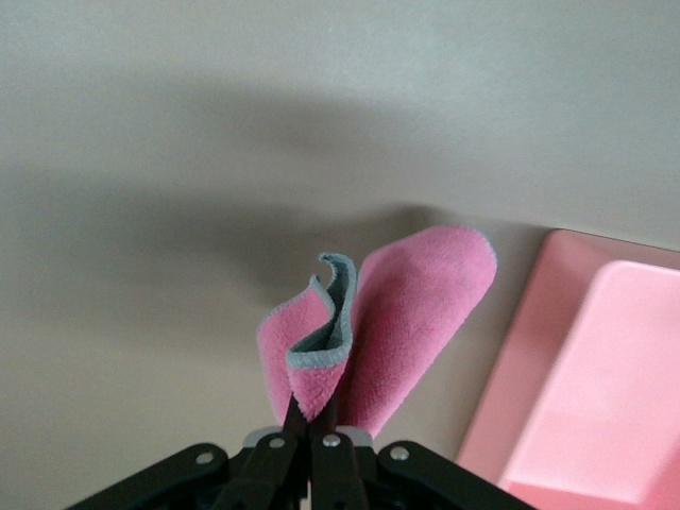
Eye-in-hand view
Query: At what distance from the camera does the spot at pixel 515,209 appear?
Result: 35.4 centimeters.
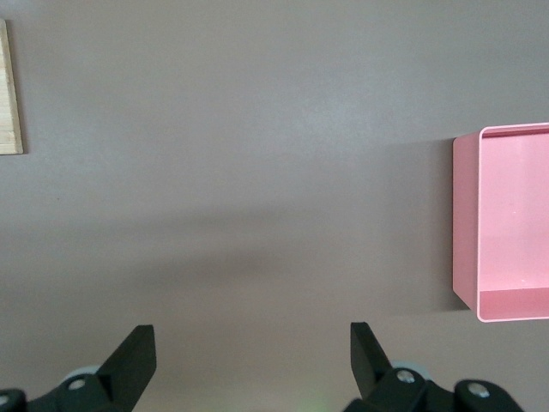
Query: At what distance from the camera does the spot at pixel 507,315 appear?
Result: 55.7 centimeters.
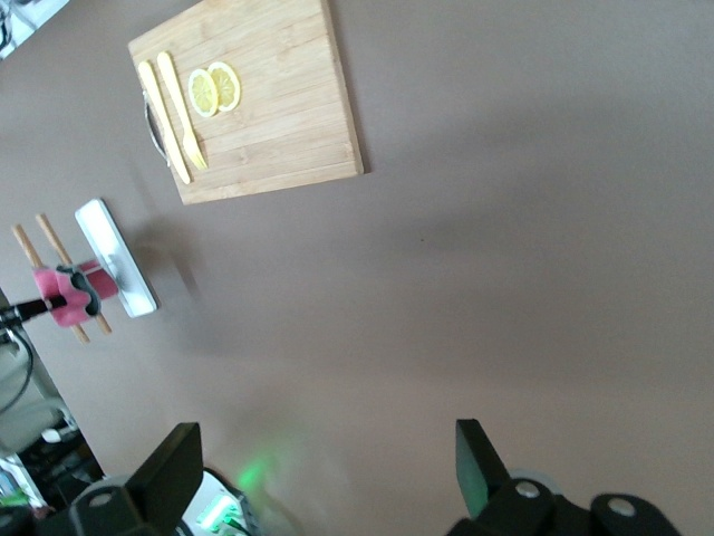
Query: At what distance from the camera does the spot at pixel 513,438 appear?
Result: 55.1 centimeters.
